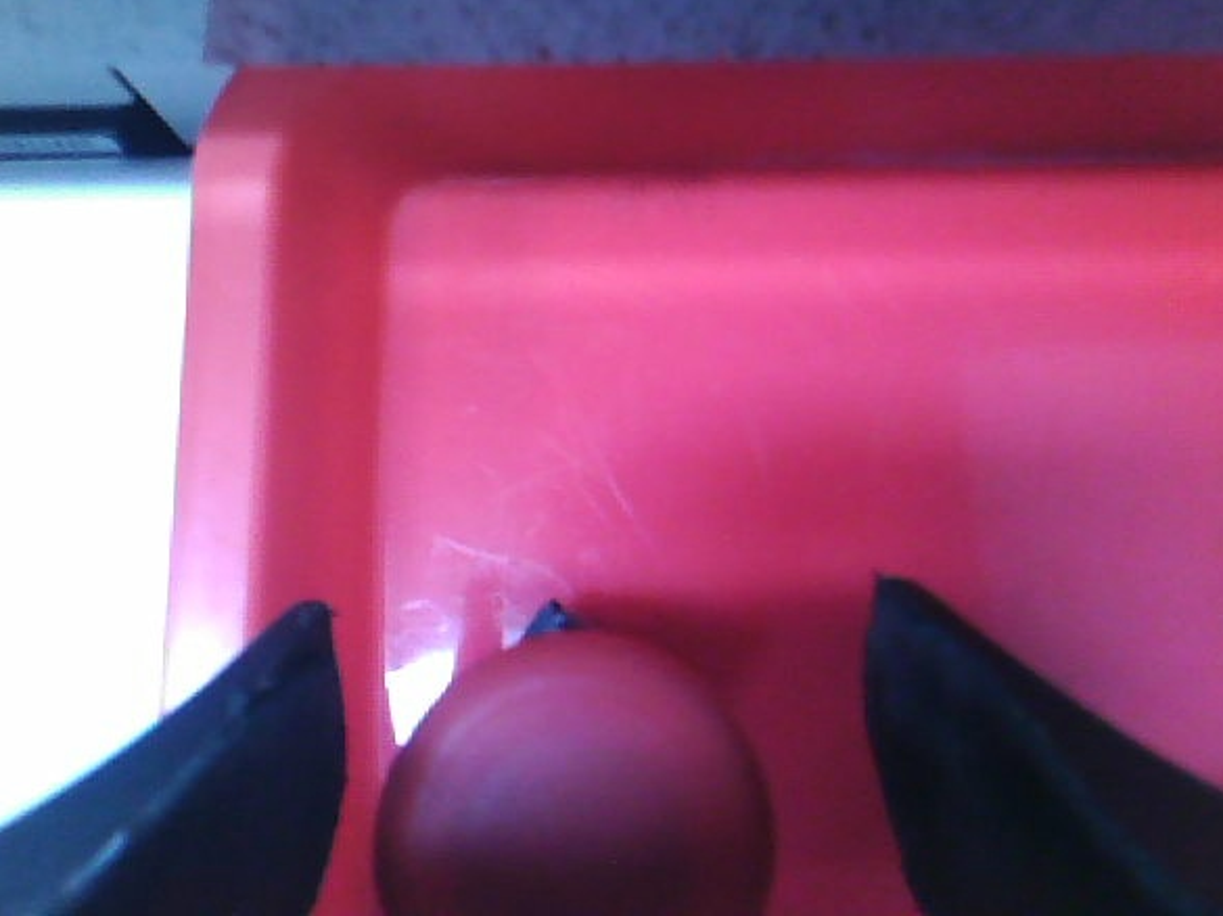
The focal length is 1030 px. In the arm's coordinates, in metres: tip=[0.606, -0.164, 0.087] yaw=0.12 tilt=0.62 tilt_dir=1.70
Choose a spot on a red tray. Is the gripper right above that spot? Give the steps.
Red tray: at (667, 350)
Spot straight below the gripper: (619, 672)
Offset right in the picture ≈ 0.010 m
Offset up in the picture ≈ 0.055 m
Picture right, in the arm's axes = (cos(yaw), sin(yaw)) = (cos(0.12), sin(0.12)) = (0.993, 0.120)
Picture up, in the arm's axes = (-sin(yaw), cos(yaw)) = (-0.120, 0.993)
Move = offset right × picture right + offset up × picture up = 0.010 × (0.993, 0.120) + 0.055 × (-0.120, 0.993) = (0.003, 0.056) m
New position = tip + move = (0.606, -0.164) + (0.003, 0.056) = (0.609, -0.108) m
Length of the move = √(0.003² + 0.056²) = 0.056 m
Lined up (within 0.02 m)? 0.056 ≥ 0.02, so no
